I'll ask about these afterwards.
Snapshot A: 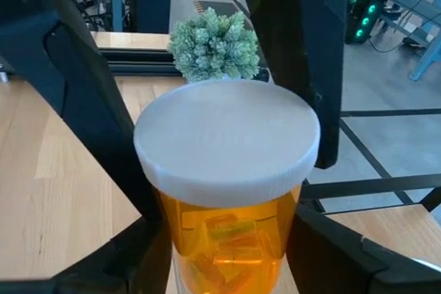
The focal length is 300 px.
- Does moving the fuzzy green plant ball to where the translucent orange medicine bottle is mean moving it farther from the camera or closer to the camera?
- closer
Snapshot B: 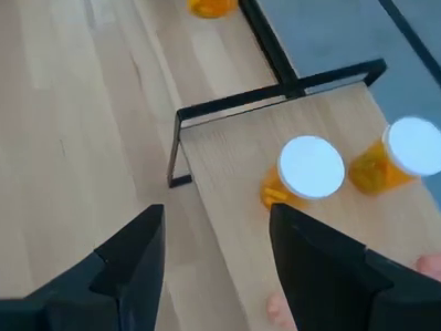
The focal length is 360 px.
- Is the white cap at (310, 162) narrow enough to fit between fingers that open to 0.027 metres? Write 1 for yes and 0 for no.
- 0
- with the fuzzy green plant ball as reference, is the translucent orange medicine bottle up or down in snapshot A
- down
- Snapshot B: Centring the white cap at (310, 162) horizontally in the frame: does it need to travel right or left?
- left
